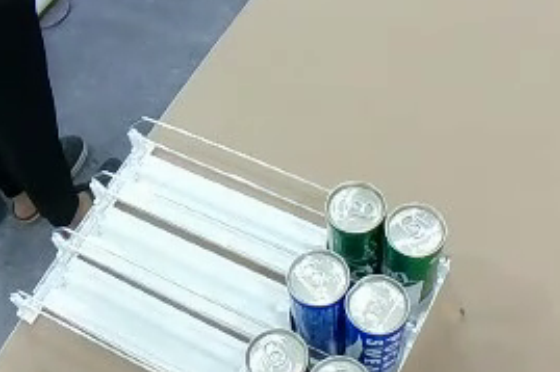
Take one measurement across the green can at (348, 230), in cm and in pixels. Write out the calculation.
Physical span ≈ 4.3 cm
Edge pixels: (329, 230), (382, 230)
Span in pixels = 382 − 329 = 53 px
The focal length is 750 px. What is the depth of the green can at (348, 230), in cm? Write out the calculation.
Depth = focal length × physical span / span in pixels = 750 × 4.3 / 53 = 60.8 cm
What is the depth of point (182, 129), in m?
0.85
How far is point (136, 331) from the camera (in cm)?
74.3
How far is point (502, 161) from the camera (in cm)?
80.5
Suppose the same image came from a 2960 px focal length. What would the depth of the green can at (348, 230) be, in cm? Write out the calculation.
Depth = focal length × physical span / span in pixels = 2960 × 4.3 / 53 = 240.2 cm
